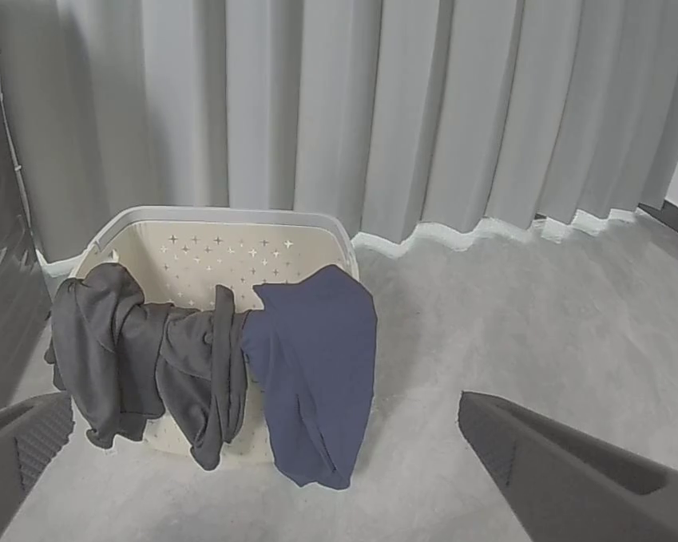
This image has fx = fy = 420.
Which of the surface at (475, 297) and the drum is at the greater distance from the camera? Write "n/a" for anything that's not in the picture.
n/a
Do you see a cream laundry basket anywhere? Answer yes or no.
yes
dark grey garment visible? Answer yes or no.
yes
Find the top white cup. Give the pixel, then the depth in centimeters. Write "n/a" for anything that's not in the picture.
n/a
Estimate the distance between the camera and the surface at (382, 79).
approx. 101.6cm
